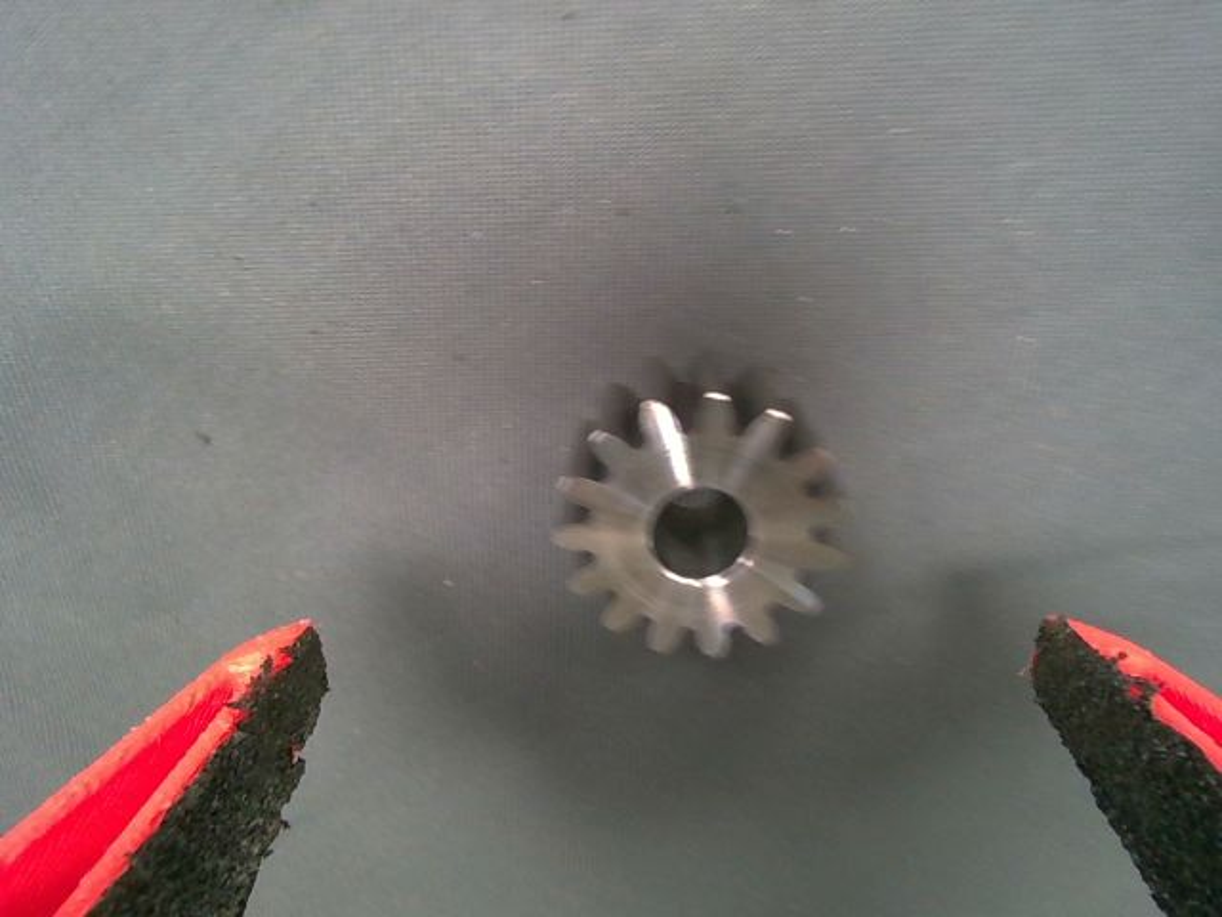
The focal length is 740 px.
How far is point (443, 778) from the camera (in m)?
0.158
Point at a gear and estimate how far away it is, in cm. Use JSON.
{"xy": [697, 533], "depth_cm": 11.8}
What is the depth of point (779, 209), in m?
0.110
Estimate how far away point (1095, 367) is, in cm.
11.6
